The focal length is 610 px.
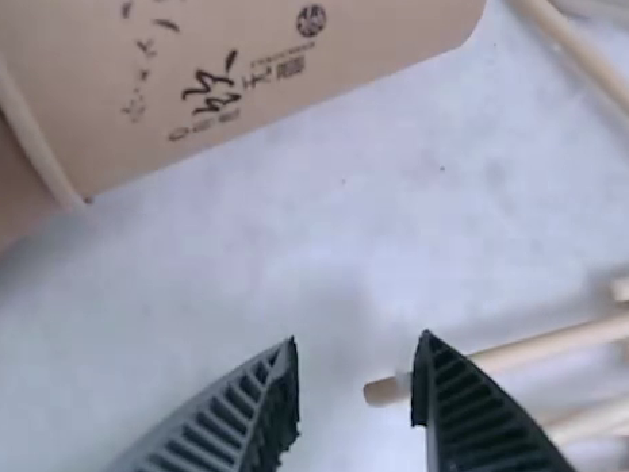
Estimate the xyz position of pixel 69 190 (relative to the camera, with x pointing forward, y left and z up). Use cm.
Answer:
(9.0, 3.6, 0.7)

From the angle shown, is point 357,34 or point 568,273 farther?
point 568,273

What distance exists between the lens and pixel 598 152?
5.30 inches

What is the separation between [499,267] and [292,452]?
58 mm

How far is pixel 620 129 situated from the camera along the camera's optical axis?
135mm

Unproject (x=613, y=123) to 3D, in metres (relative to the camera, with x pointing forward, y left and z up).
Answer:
(0.135, -0.066, 0.025)

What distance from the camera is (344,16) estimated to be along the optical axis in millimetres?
92

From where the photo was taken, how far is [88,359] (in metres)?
0.127

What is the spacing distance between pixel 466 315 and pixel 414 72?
0.054m

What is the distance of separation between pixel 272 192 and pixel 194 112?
0.133 feet

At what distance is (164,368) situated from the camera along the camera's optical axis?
0.128 metres

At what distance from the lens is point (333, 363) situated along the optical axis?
0.129 meters

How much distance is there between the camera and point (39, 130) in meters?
0.082

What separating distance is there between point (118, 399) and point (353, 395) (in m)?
0.048

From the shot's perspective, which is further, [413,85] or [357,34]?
[413,85]

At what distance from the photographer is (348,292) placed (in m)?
0.130

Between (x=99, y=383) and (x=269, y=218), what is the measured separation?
48 millimetres

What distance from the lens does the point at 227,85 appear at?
91 millimetres

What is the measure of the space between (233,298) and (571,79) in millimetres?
88

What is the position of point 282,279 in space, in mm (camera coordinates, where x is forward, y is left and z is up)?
(130, 7, -9)
